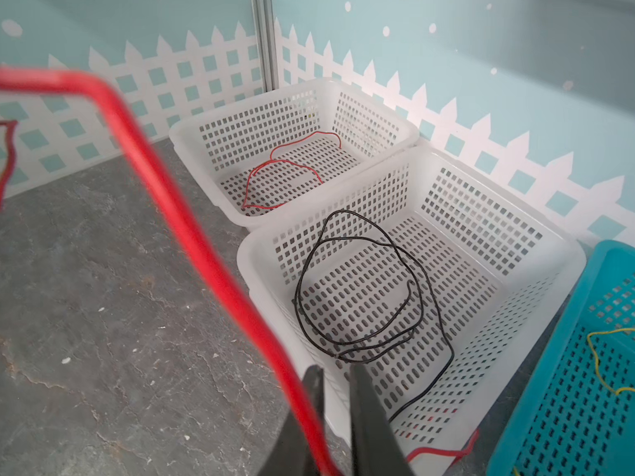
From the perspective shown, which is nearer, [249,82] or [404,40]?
[404,40]

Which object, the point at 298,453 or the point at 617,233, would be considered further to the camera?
the point at 617,233

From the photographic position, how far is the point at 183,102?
0.67 metres

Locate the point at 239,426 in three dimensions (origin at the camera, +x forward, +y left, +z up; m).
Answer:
(0.306, 0.081, -0.186)

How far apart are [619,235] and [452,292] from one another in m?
0.24

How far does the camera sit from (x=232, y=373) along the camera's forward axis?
0.34 meters

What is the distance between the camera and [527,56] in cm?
34.6

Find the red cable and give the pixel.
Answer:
[210,256]

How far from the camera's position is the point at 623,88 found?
29.4 cm

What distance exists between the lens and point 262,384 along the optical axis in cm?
33.0

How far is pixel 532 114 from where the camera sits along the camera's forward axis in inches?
14.59

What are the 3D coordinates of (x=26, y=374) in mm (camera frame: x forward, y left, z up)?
(339, 324, -142)

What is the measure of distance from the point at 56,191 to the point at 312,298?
48.6 centimetres

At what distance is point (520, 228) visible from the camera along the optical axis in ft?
1.20

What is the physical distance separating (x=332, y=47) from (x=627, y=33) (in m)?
0.47

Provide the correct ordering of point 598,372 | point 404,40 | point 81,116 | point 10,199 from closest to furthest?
point 598,372 < point 404,40 < point 10,199 < point 81,116

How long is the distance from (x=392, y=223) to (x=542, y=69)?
0.926ft

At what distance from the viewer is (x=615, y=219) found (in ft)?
1.16
